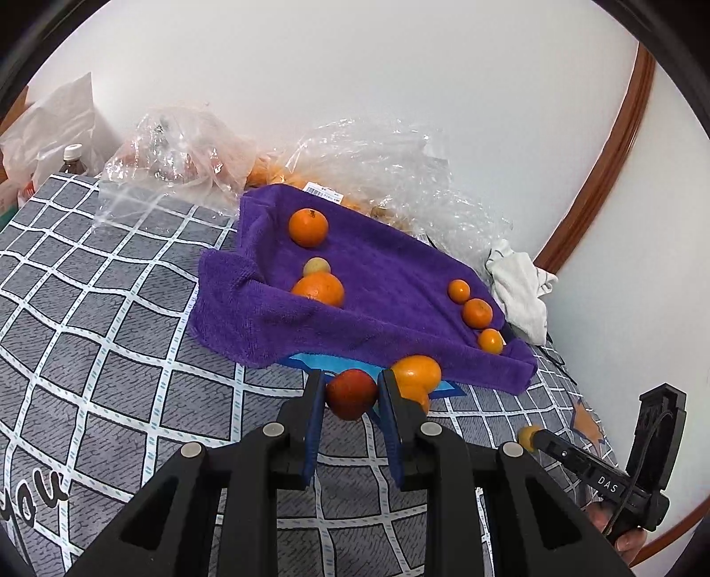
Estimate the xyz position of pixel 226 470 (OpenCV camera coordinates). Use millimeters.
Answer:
(-36, 47, 63)

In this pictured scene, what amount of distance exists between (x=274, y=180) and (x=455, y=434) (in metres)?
0.387

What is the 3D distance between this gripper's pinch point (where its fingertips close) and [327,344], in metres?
0.055

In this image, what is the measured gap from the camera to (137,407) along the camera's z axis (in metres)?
0.099

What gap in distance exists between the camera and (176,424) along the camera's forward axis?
10.6 centimetres

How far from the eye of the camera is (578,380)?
0.488 metres

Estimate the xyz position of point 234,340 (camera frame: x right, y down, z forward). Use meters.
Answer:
(-0.069, 0.019, 0.150)

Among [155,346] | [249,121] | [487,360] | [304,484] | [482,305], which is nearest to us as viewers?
[304,484]

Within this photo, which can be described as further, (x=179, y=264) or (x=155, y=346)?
(x=179, y=264)

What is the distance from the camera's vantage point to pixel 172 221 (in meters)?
0.208

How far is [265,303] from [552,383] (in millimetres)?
447

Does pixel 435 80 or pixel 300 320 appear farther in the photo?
pixel 435 80

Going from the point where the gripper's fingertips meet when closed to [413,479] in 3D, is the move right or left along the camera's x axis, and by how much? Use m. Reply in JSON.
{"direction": "right", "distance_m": 0.018}

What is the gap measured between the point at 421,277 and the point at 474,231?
8.26 inches

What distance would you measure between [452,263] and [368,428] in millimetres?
317

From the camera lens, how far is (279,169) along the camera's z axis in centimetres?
35.7

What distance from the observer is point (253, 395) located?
14.3 cm

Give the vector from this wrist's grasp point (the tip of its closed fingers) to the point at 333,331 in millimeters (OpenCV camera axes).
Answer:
(-11, -19, 48)

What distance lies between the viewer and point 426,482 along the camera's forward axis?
0.065 meters

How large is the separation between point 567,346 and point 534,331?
1.023ft

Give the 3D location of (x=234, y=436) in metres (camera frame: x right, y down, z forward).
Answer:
(-0.059, 0.065, 0.118)

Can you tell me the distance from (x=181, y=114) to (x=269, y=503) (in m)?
0.398

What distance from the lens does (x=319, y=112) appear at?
36.9 cm

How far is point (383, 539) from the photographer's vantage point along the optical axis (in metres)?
0.106

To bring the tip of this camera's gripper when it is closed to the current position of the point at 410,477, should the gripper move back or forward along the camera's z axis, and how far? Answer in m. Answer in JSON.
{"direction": "back", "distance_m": 0.066}

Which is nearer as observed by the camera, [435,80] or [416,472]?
[416,472]

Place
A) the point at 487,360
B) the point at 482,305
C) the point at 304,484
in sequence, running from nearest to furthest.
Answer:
the point at 304,484
the point at 487,360
the point at 482,305
